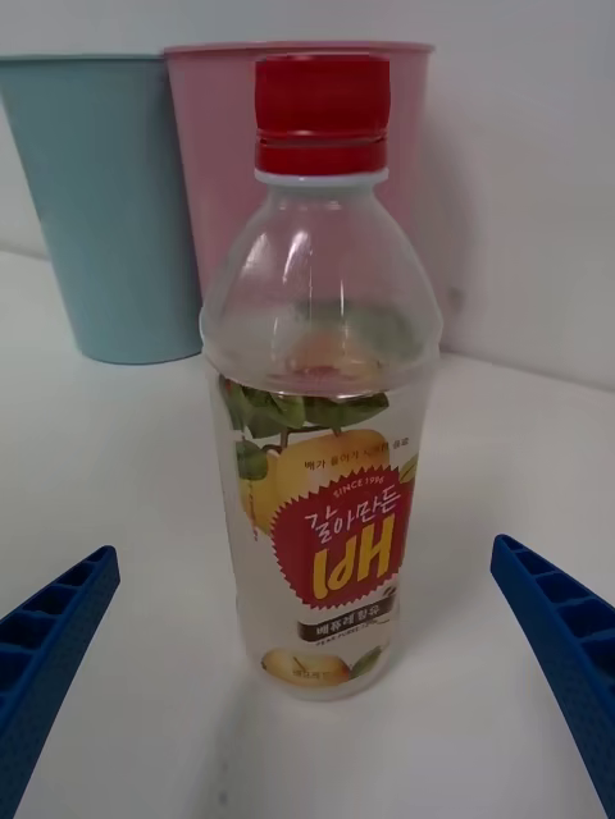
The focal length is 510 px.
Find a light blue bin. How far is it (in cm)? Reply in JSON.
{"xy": [101, 163], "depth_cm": 34.2}
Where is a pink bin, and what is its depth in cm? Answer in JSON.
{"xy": [212, 97], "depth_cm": 26.8}
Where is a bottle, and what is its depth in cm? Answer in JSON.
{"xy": [320, 339], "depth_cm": 11.9}
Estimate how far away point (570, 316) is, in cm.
38.5
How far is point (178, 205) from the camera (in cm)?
37.3
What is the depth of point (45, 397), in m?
0.39
